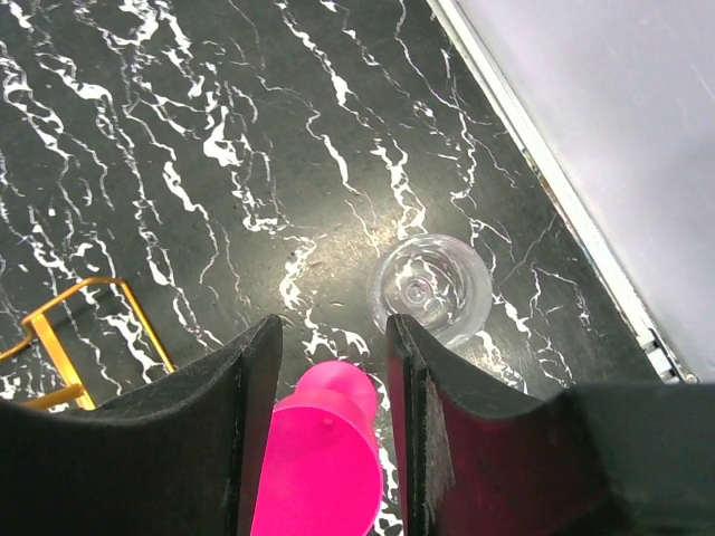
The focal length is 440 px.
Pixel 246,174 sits 0.41 meters from the camera.
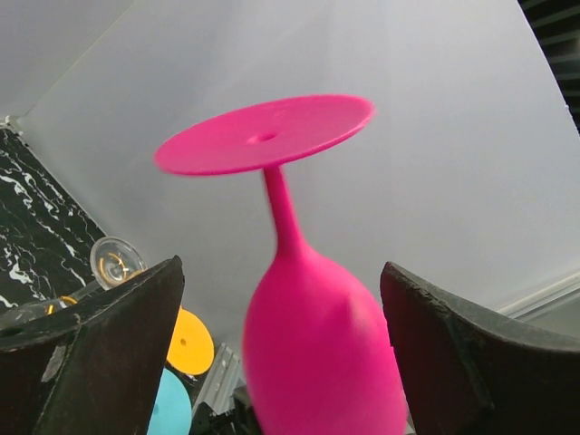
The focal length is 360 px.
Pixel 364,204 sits 0.77 meters from the camera.
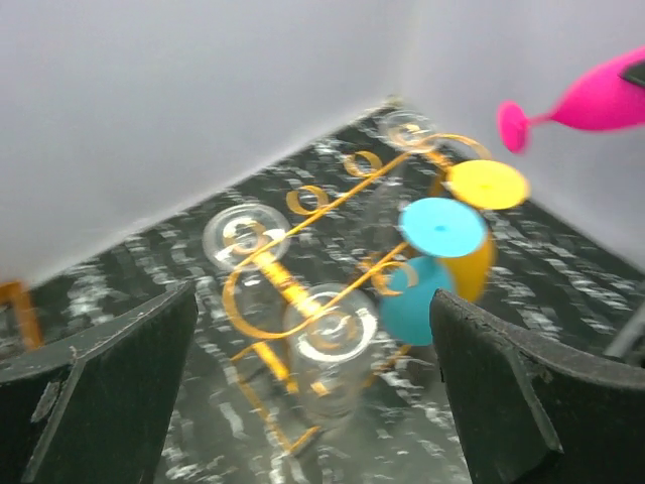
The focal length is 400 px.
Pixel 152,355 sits 0.11 meters from the camera.
